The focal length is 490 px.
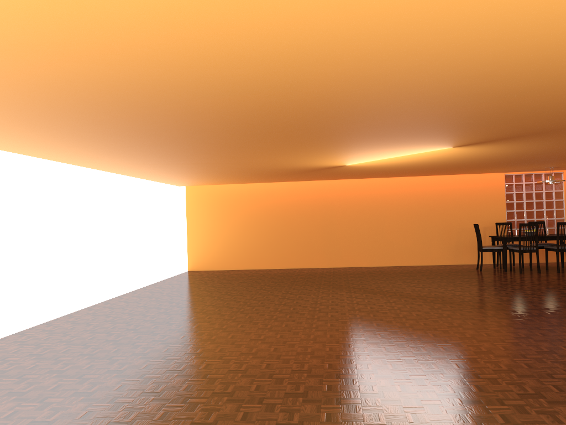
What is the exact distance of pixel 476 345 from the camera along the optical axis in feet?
12.0

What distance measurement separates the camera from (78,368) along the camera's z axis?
3.42 metres

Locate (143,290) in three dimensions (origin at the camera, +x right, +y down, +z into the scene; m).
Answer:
(-2.07, 1.17, 7.31)

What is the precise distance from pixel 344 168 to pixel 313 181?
8.46ft

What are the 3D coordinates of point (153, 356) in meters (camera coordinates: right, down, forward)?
(-0.97, 1.07, 3.66)

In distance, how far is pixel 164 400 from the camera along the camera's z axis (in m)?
2.74

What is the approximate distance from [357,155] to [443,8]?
4044 millimetres

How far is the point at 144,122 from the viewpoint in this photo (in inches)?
138

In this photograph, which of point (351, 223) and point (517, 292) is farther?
point (351, 223)

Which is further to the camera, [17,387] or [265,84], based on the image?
[17,387]

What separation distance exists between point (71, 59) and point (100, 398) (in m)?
1.86

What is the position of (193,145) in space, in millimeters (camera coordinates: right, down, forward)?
(-851, -631, 4647)

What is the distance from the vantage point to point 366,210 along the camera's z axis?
31.9 ft

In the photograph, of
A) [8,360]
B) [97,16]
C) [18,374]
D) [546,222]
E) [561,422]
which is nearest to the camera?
[97,16]

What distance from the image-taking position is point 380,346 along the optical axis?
373cm

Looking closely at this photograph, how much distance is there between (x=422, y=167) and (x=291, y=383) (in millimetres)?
5300

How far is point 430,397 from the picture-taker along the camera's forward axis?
8.69ft

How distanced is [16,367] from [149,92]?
225 cm

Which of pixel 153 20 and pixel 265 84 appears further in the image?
pixel 265 84

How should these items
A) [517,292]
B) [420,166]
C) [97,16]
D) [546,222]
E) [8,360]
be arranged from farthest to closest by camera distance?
[546,222]
[420,166]
[517,292]
[8,360]
[97,16]

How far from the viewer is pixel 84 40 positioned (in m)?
1.93

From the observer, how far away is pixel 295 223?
9861 mm

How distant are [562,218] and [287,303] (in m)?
6.43
